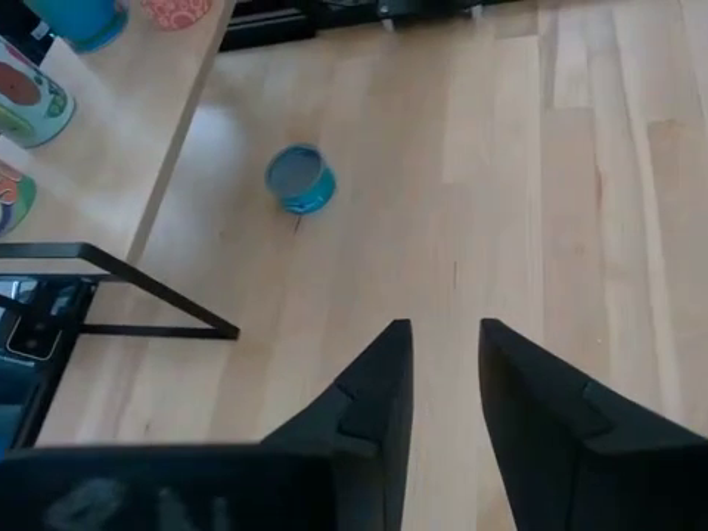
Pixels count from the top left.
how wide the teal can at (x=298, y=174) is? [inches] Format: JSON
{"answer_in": 2.4}

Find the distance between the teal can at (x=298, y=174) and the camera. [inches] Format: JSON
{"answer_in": 18.9}

